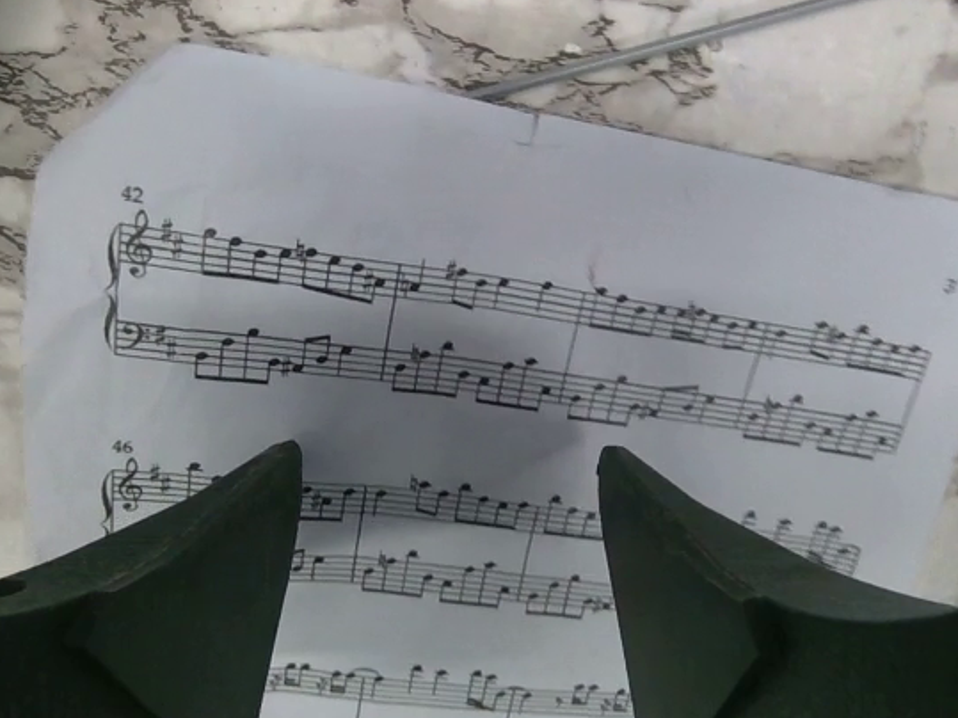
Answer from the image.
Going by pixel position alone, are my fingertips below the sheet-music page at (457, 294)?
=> Yes
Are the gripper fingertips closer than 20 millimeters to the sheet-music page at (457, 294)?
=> No
